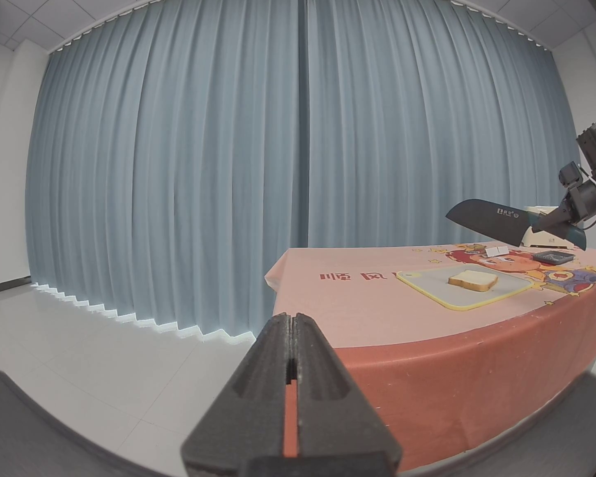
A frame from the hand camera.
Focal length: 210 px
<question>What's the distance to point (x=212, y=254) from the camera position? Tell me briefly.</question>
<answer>Roughly 51.4 inches from the viewpoint.</answer>
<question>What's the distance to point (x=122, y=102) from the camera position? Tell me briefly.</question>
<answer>Roughly 43.8 inches from the viewpoint.</answer>
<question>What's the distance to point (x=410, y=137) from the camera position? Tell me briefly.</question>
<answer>Roughly 46.4 inches from the viewpoint.</answer>
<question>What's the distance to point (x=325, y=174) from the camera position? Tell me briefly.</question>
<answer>Roughly 47.7 inches from the viewpoint.</answer>
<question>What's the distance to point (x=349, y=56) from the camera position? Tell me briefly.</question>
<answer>Roughly 43.3 inches from the viewpoint.</answer>
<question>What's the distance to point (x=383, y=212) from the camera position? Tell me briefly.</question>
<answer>Roughly 48.8 inches from the viewpoint.</answer>
